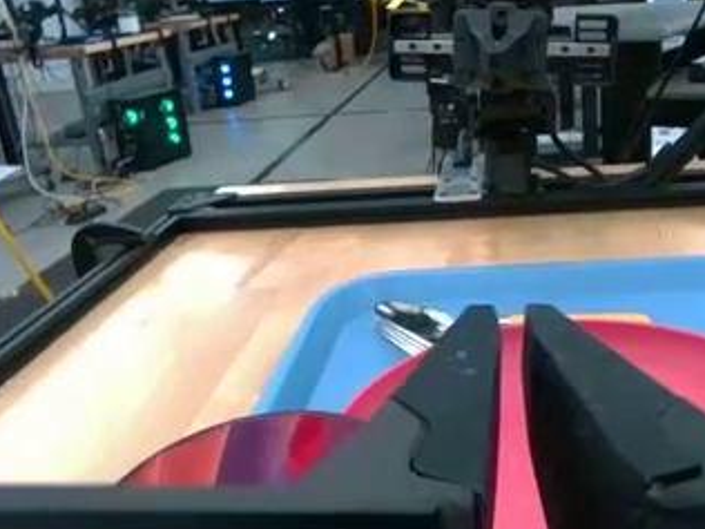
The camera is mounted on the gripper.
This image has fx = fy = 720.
How far away from the viewer does pixel (226, 465) sit? 242 mm
Is the camera more than 8000 mm away from pixel (134, 199)? (Y/N) N
Compute the depth of pixel (431, 181) in camera coordinates. 840 mm
camera to pixel (27, 74) distance pls 4216 mm
How far is pixel (572, 523) from me, looking through this camera? 81 mm
What's the camera depth reading for pixel (567, 498)? 82 mm
Pixel (226, 465) to pixel (27, 74), how far? 4485 mm
Is pixel (507, 284) more distant from the camera than 400 mm? (Y/N) Y
